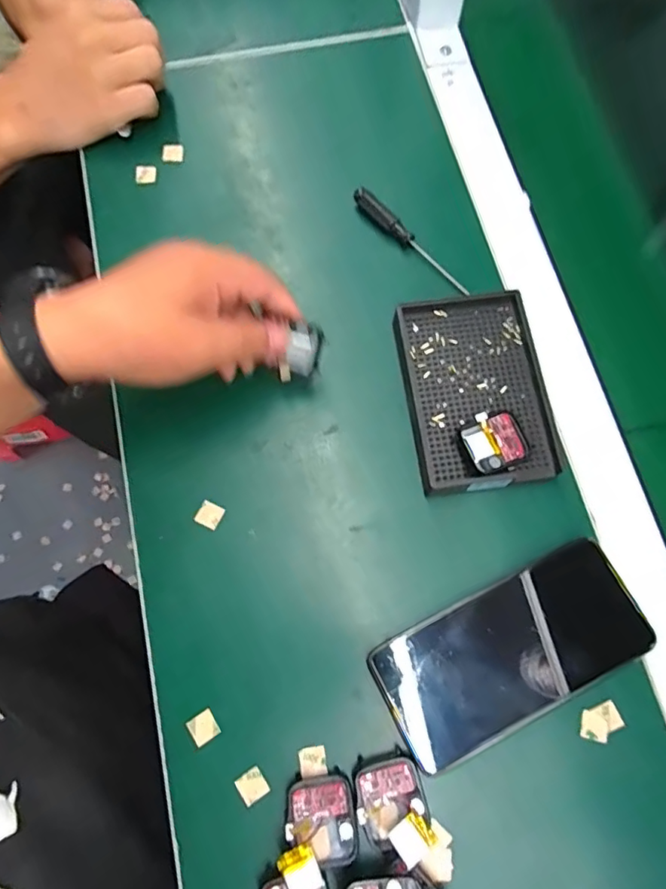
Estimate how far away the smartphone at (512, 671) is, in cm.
32.2
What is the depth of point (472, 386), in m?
0.352
